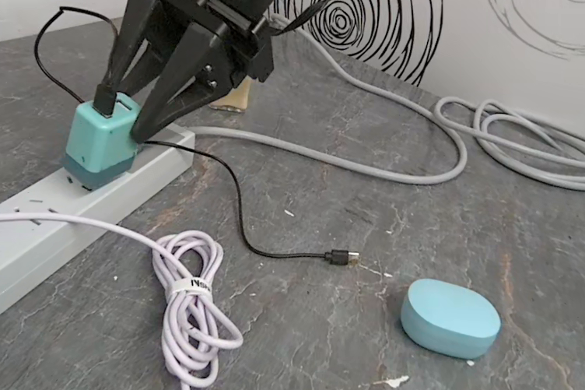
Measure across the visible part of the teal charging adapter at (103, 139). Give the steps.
Physical span ~ 4.0 cm
Opposite edges: (71, 132), (137, 148)
Apparent span = sqrt((137 - 71)**2 + (148 - 132)**2) = 68 px
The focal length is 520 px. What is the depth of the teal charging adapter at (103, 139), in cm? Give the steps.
Distance from the camera = focal length * physical span / apparent span = 520 * 4.0 / 68 = 30.6 cm
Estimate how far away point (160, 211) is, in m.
0.39
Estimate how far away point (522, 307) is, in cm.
37.7
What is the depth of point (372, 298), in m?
0.36
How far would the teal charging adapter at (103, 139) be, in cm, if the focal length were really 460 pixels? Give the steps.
Distance from the camera = focal length * physical span / apparent span = 460 * 4.0 / 68 = 27.1 cm
